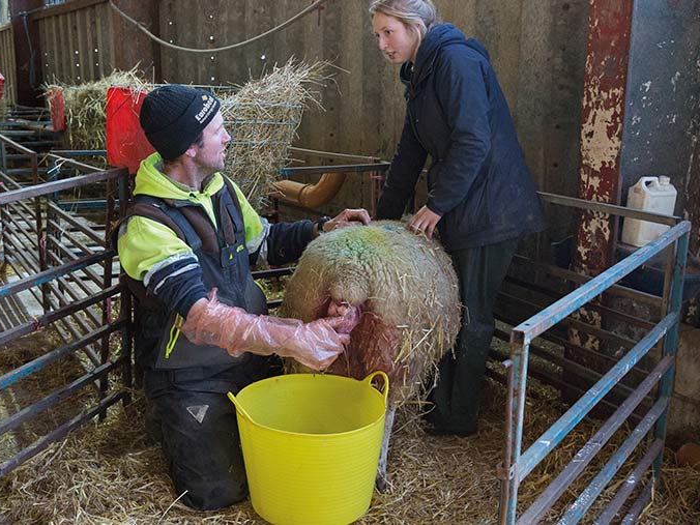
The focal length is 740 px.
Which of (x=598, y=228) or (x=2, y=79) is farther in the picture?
(x=2, y=79)

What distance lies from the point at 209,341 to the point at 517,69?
8.49ft

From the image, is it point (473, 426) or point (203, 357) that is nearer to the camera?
point (203, 357)

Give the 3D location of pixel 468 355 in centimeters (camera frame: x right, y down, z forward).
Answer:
(57, 44, 352)

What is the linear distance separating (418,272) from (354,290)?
309 mm

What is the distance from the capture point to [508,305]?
416cm

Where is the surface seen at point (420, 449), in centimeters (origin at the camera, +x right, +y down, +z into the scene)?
(33, 88, 346)

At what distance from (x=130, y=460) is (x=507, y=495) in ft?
6.20

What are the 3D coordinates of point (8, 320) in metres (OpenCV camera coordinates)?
(-2.56, 0.44, 5.65)

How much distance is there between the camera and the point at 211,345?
3.01 m

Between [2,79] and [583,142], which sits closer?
[583,142]

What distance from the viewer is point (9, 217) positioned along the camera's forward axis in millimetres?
6345

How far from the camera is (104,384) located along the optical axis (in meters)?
3.68

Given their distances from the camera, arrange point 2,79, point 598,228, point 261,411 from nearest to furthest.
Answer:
point 261,411 → point 598,228 → point 2,79

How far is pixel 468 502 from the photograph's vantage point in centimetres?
307

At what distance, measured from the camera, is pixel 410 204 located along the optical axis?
4.50m

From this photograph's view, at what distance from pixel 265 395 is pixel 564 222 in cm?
208

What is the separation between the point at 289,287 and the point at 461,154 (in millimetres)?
917

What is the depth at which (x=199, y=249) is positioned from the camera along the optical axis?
2957 millimetres

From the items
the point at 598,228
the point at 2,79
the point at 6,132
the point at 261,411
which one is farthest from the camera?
the point at 2,79

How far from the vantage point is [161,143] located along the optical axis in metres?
2.90

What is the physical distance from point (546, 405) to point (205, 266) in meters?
1.97

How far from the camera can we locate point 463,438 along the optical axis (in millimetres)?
3611
